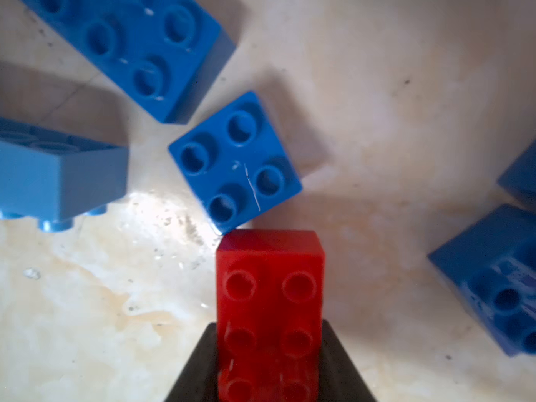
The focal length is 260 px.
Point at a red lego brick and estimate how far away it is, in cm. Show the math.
Location: (268, 262)
Edges: (217, 329), (321, 329)
Apparent size = 321 − 217 = 104 px
Real size ≈ 3.1 cm
Depth = focal length × real size ÷ apparent size = 260 × 3.1 ÷ 104 = 7.8 cm
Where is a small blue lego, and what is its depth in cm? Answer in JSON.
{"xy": [517, 272], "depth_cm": 7.8}
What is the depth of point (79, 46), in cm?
7.6
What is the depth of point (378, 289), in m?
0.104
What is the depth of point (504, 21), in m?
0.082
